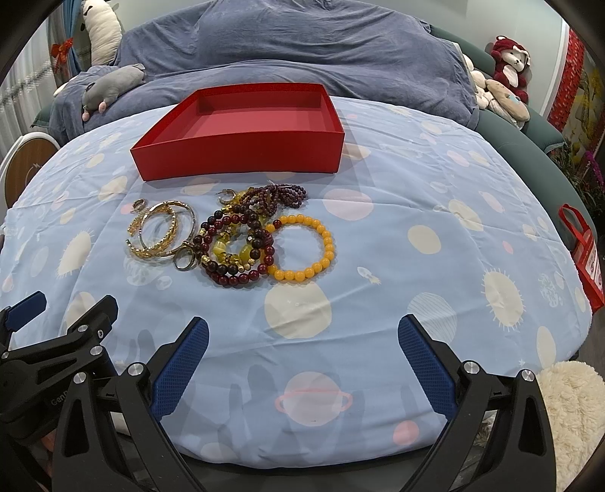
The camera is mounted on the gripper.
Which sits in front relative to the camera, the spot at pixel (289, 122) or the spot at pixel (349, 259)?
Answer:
spot at pixel (349, 259)
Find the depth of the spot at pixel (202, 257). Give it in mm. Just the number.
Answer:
164
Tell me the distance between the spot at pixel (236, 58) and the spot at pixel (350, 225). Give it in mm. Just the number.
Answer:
1283
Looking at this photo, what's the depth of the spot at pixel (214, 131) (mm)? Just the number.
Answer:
308
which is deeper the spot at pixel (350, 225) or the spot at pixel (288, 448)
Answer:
spot at pixel (350, 225)
